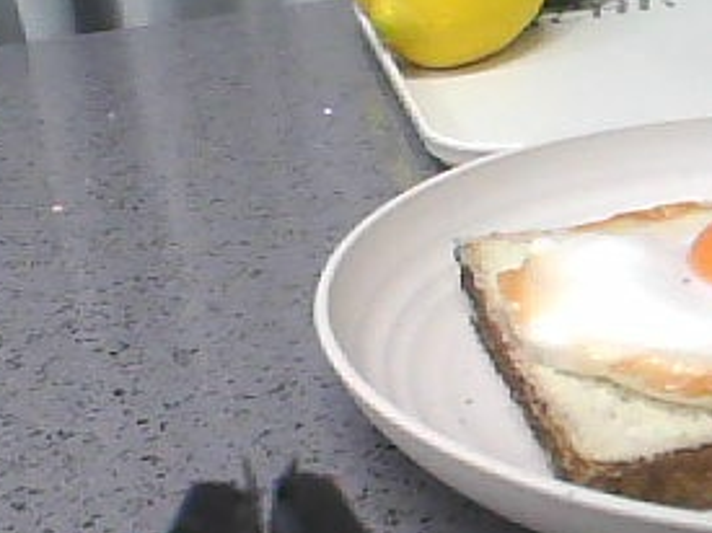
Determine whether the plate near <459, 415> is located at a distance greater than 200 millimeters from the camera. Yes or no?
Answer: yes
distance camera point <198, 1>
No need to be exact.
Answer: 718 millimeters
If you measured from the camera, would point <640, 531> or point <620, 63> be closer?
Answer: point <640, 531>
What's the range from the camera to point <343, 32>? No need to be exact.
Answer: 617 millimeters
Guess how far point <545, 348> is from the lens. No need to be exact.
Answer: 271 millimeters
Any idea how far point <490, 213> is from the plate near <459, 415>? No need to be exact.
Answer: 87 millimeters
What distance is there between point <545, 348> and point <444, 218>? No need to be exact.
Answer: 84 millimeters
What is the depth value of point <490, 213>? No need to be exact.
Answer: 357 millimeters
